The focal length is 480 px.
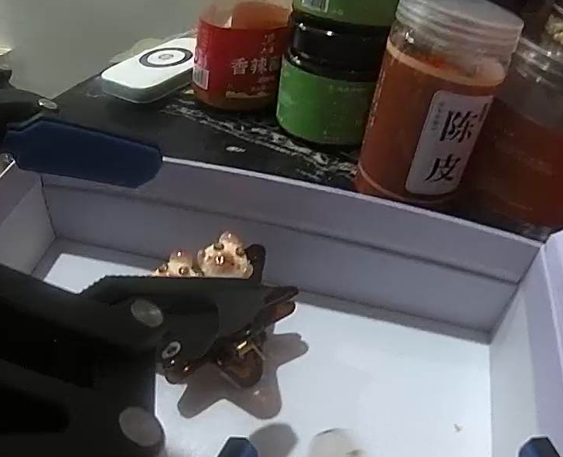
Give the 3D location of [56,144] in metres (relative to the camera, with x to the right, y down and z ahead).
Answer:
(-0.070, -0.028, 0.135)

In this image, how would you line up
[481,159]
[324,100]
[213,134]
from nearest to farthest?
1. [481,159]
2. [324,100]
3. [213,134]

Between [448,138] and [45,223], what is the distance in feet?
0.65

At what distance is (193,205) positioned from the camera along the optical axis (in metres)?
0.19

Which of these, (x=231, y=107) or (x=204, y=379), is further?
(x=231, y=107)

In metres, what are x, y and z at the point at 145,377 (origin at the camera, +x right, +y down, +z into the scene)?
(-0.025, 0.026, 0.081)

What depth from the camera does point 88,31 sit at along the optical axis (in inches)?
22.12

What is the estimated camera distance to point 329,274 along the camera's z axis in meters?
0.20

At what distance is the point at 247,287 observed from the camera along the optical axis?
126 mm

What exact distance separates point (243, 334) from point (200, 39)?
0.22 meters

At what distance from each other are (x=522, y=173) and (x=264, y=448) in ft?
0.60

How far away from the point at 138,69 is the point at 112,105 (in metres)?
0.03

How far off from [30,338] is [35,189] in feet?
0.50

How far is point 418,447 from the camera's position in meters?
0.15

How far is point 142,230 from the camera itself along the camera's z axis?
0.21 meters

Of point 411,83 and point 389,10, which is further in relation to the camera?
point 389,10

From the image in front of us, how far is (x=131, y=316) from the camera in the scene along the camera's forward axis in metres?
0.09

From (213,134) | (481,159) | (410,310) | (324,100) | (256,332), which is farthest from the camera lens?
(213,134)

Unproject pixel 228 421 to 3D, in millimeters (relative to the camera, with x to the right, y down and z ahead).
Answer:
(-21, 68, 162)

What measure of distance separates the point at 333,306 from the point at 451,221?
0.06m

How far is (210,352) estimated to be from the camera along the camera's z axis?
163 mm

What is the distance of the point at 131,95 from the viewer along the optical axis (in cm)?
32.6

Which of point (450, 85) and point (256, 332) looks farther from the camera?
point (450, 85)
